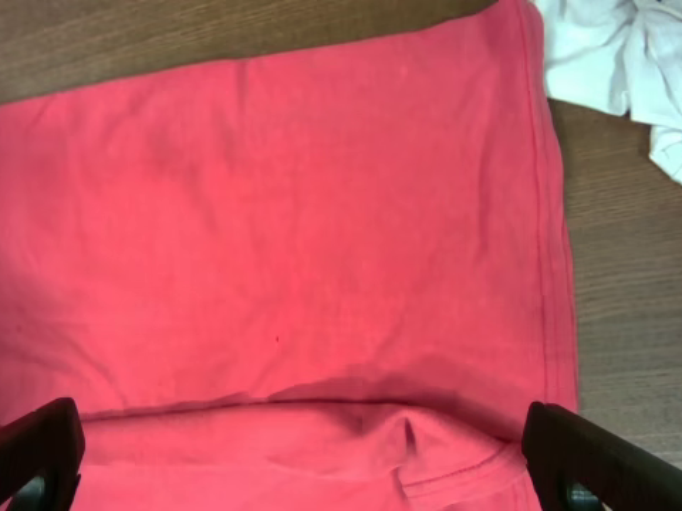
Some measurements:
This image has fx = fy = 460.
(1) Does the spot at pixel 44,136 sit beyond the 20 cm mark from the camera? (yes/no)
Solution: Yes
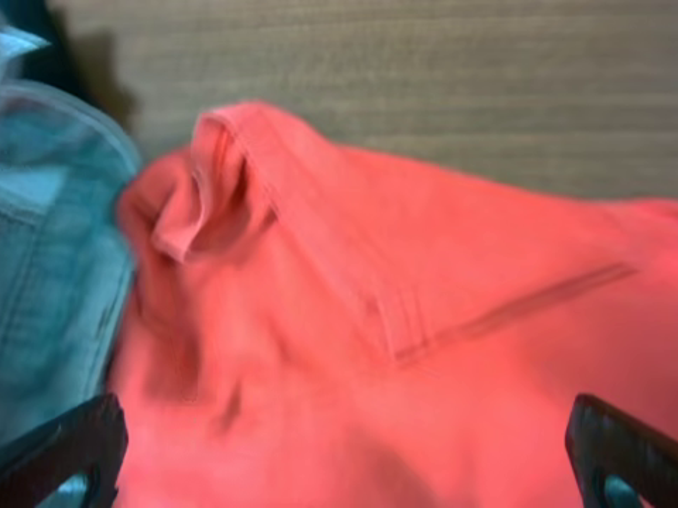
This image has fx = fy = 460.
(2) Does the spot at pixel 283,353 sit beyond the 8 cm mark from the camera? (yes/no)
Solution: Yes
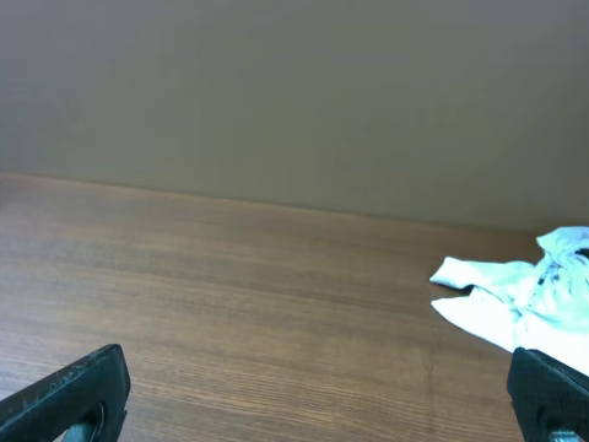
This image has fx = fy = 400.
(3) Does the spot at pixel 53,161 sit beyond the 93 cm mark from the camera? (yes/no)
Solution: No
